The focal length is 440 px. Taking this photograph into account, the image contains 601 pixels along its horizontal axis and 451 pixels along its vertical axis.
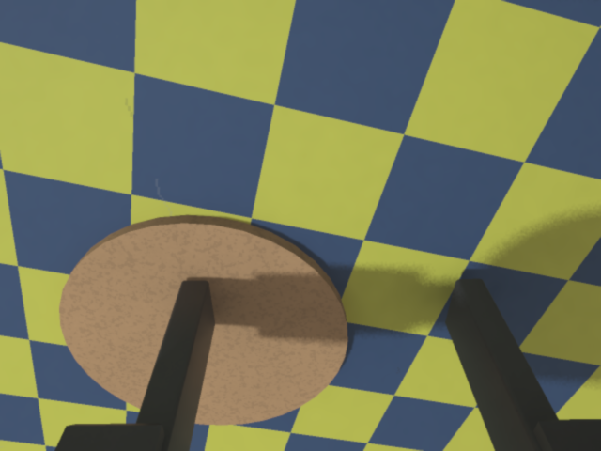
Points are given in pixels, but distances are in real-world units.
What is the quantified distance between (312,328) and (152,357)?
52 mm

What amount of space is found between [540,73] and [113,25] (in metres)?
0.091

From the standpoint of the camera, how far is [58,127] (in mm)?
102

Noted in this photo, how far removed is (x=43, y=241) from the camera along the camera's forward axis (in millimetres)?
119

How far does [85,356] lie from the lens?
139 millimetres

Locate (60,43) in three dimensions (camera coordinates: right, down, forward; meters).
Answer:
(-0.050, -0.038, 0.092)

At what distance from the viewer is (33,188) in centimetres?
11.0

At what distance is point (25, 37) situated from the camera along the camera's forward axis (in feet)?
0.299

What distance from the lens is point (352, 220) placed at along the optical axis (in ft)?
0.379

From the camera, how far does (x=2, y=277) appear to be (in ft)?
0.415

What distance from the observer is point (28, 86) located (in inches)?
3.80

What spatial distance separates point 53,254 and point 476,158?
11.5 centimetres

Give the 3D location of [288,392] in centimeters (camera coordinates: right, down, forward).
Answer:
(-0.4, 5.7, 14.8)
